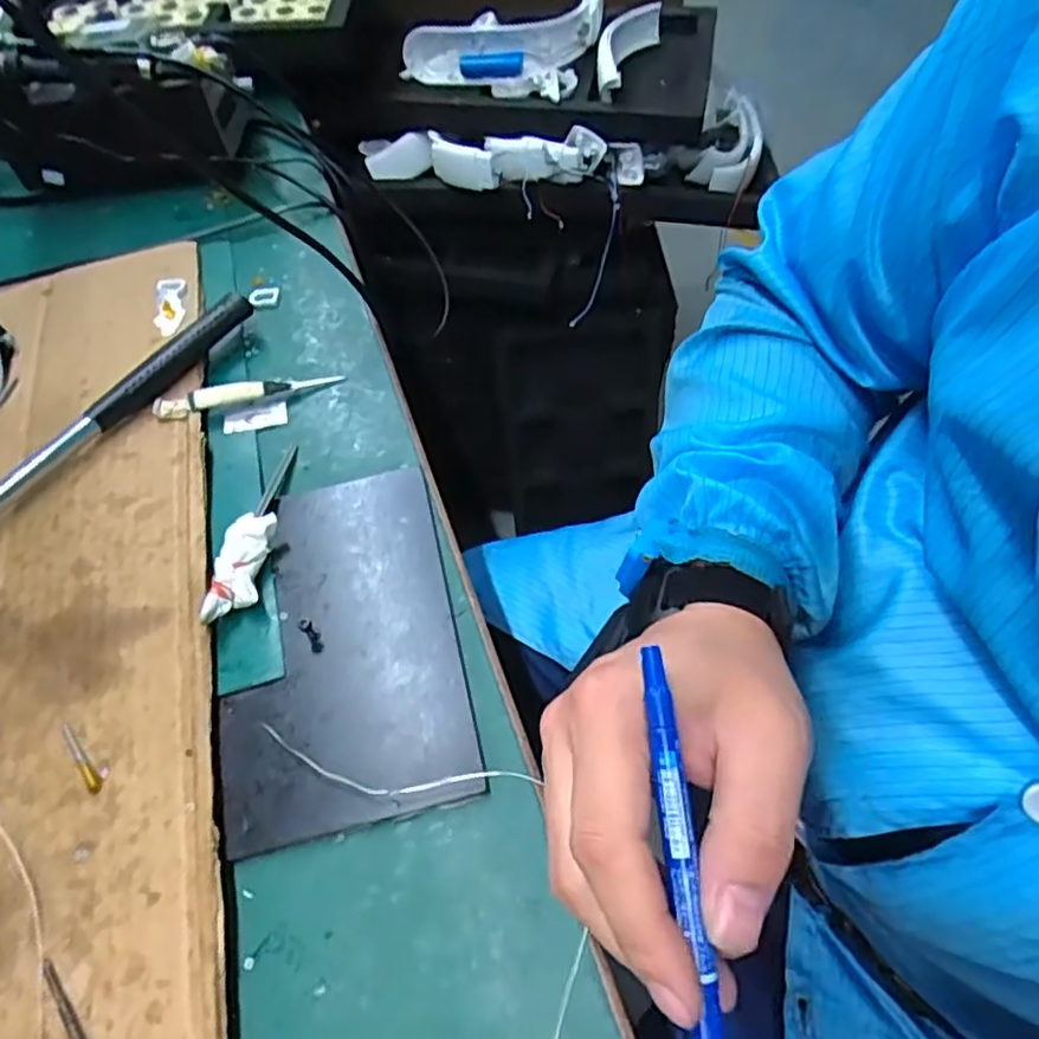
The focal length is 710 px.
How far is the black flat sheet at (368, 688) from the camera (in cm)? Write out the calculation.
Edges: (351, 480), (351, 829)
Actual size parallel to the image plane ≈ 17.6 cm
Apparent size = 829 - 480 = 349 px
Distance from the camera = focal length × actual size / apparent size = 710 × 17.6 / 349 = 35.8 cm
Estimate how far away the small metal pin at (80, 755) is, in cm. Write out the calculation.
Edges: (65, 724), (99, 793)
Actual size parallel to the image plane ≈ 3.5 cm
Apparent size = √((99 - 65)² + (793 - 724)²) = 77 px
Distance from the camera = focal length × actual size / apparent size = 710 × 3.5 / 77 = 32.3 cm
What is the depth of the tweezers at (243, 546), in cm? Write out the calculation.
Edges: (292, 446), (244, 609)
Actual size parallel to the image plane ≈ 9.4 cm
Apparent size = √((292 - 244)² + (609 - 446)²) = 170 px
Distance from the camera = focal length × actual size / apparent size = 710 × 9.4 / 170 = 39.3 cm
